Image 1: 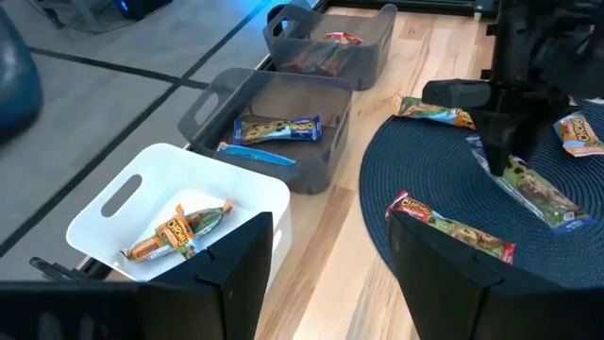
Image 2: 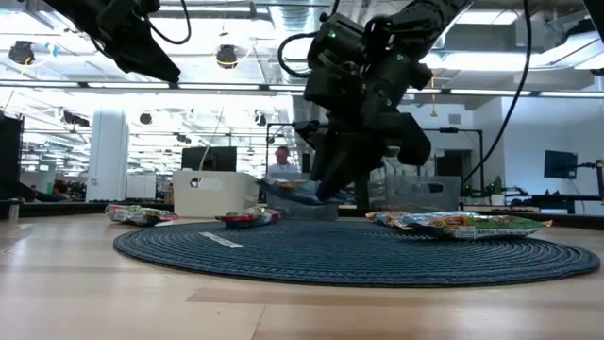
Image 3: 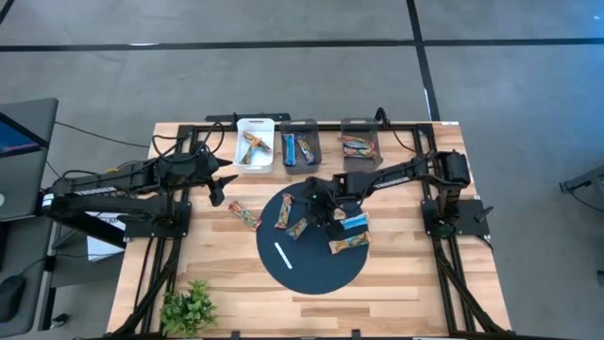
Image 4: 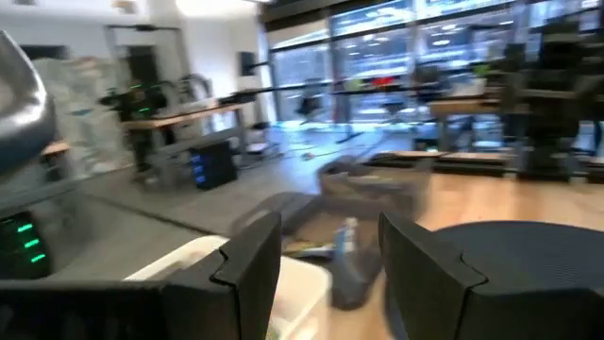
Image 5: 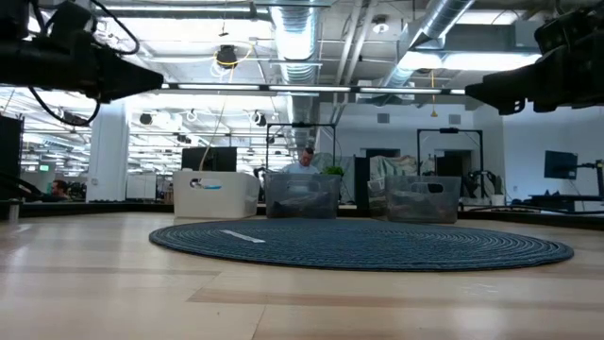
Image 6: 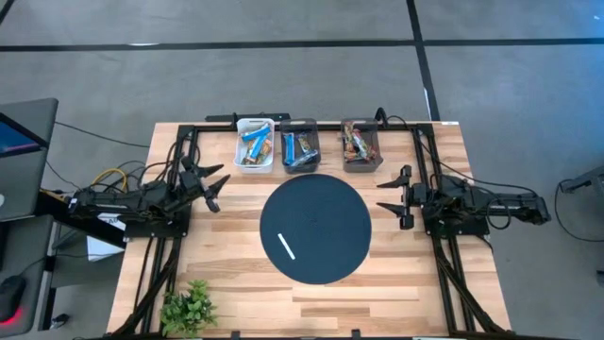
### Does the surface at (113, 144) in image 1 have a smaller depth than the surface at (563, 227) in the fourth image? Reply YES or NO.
NO

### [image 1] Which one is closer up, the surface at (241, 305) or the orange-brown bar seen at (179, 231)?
surface at (241, 305)

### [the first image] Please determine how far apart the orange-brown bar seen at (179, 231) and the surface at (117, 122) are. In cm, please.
193

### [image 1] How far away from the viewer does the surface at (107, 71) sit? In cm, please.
232

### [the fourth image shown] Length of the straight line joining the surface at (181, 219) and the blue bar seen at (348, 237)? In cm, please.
263

